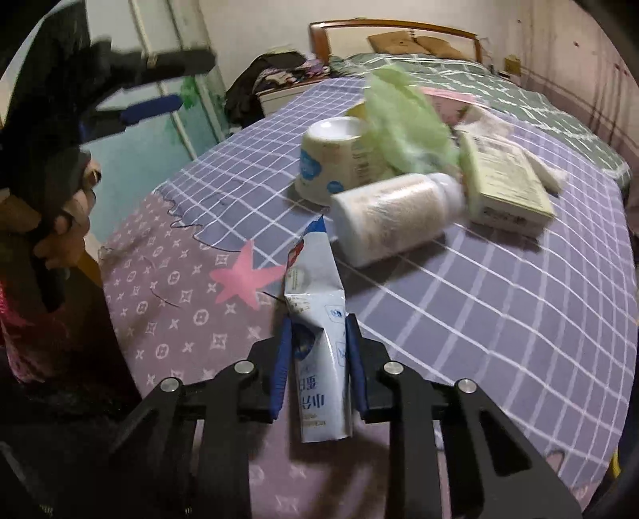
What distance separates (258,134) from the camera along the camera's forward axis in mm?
328

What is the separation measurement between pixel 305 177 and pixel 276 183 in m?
0.044

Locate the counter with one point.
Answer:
(518,318)

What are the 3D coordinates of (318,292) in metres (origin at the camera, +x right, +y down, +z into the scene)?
(0.001, 0.015, 0.114)

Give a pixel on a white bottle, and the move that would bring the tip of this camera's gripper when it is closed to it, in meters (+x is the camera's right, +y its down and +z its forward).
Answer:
(395, 215), offset (0.041, -0.061, -0.003)

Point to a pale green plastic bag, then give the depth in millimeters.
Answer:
(404, 116), 167 millimeters

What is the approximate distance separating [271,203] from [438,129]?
176mm

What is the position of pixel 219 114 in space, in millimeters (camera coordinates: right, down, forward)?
(-764, -1159, 1573)

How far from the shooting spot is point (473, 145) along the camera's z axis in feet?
0.601

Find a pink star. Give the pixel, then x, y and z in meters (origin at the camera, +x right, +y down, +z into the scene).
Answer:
[243,280], at (-0.051, 0.013, 0.166)

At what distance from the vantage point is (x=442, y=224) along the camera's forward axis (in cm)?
13.5

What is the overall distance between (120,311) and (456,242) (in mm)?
286

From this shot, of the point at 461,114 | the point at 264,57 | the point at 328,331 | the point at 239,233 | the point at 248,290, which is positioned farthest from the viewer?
the point at 264,57

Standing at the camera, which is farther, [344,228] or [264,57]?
[264,57]

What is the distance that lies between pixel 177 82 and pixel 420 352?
4.660 feet

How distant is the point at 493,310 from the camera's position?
12.2 centimetres

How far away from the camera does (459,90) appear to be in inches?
36.56

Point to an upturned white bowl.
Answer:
(330, 159)

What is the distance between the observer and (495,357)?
0.343ft

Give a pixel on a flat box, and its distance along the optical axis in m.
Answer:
[503,184], 0.145 m

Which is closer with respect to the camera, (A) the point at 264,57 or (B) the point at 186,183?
(B) the point at 186,183

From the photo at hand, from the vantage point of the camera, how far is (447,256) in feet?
0.496

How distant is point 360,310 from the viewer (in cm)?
14.0
